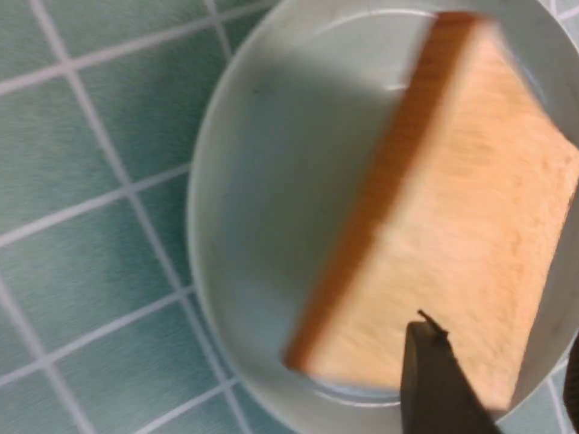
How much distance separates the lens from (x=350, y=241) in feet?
0.560

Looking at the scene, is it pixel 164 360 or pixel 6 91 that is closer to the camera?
pixel 6 91

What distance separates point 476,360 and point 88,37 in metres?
0.168

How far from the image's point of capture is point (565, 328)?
0.243 meters

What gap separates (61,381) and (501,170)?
162 millimetres

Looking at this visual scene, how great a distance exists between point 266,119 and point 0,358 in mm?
115

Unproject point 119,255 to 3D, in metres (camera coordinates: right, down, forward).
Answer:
(-0.056, 0.013, 0.180)

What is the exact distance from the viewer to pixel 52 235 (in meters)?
0.170

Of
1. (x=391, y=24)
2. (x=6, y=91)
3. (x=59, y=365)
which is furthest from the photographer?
(x=391, y=24)

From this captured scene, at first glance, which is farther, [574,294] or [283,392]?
[574,294]

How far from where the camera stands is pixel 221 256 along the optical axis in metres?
0.194

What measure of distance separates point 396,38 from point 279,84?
0.053 metres

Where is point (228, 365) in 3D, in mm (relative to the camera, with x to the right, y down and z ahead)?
(-21, 52, 190)

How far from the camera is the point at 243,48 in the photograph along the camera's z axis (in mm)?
173

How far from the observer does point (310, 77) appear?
0.644ft

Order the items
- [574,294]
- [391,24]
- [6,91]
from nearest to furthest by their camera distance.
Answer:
[6,91], [391,24], [574,294]

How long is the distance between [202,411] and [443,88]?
0.466 feet

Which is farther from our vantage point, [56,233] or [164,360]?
[164,360]

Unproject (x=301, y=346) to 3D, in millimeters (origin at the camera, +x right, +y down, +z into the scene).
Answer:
(4, 39, 165)

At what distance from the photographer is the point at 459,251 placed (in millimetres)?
180

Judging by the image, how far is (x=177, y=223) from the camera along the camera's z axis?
186 mm

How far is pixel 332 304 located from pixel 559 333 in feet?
0.445

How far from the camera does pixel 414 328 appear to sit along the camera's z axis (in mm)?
110
